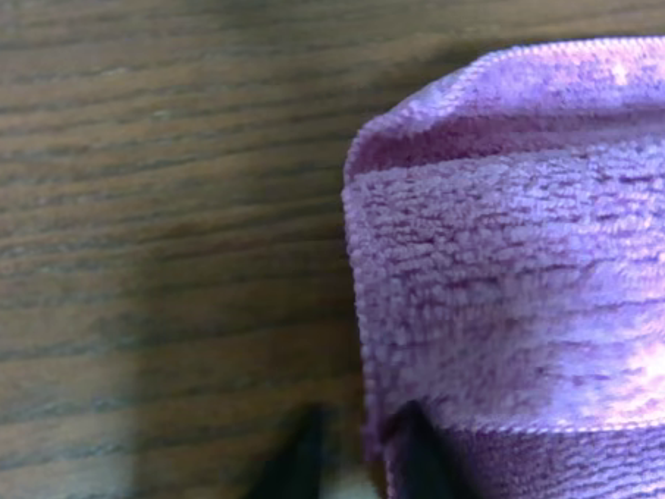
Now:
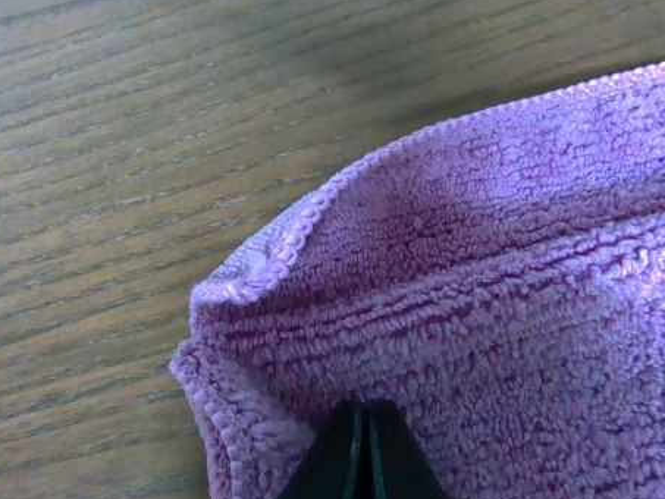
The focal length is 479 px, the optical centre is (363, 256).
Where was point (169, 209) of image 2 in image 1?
[307, 65]
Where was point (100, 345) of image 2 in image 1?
[237, 184]
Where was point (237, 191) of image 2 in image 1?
[374, 60]
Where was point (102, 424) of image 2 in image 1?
[240, 258]
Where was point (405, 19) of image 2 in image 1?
out of view
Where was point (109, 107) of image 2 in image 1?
out of view
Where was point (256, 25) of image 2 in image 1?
out of view
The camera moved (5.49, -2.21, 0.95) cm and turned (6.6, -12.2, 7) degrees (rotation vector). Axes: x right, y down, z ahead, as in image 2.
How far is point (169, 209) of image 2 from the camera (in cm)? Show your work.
In image 1: (307, 65)
Lens distortion: small
Corrected for the turn = (307, 65) rotated by (-6.6, 12.2, -7) degrees = (391, 129)
Parallax in x = 391 - 169 = 222 px
Pixels from centre = 391 - 363 = 28 px
Depth = (focal length * move right - pixels from centre * move ahead) / parallax = (479 * 5.49 - 28 * 0.95) / 222 = (2629.71 - 26.6) / 222 = 2603.11 / 222 = 11.7 cm
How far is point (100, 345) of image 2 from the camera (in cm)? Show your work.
In image 1: (237, 184)
Lens distortion: small
Corrected for the turn = (237, 184) rotated by (-6.6, 12.2, -7) degrees = (338, 250)
Parallax in x = 338 - 100 = 238 px
Pixels from centre = 338 - 363 = -25 px
Depth = (focal length * move right - pixels from centre * move ahead) / parallax = (479 * 5.49 - (-25) * 0.95) / 238 = (2629.71 - (-23.75)) / 238 = 2653.46 / 238 = 11.1 cm
